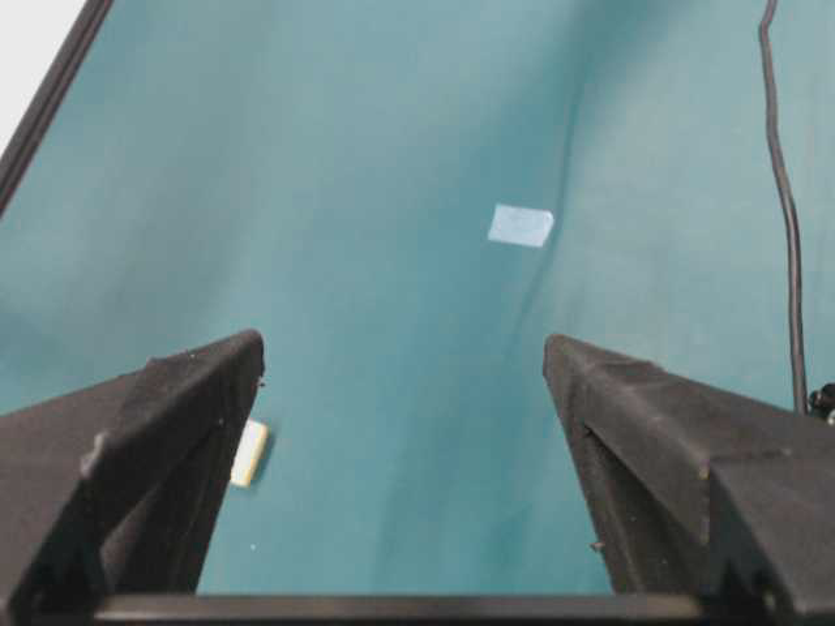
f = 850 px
**What's the range from the camera to the small pale-blue tape square? Answer in centimeters. Roughly is fine. Just the number.**
38

**How wide do my fingers need to spread to hold the small pale-blue tape square? Answer in centimeters. Roughly is fine. Just the number.**
2

**Can u tell how long the small pale-blue tape square is
Answer in centimeters. Roughly is fine. Just the number.**
3

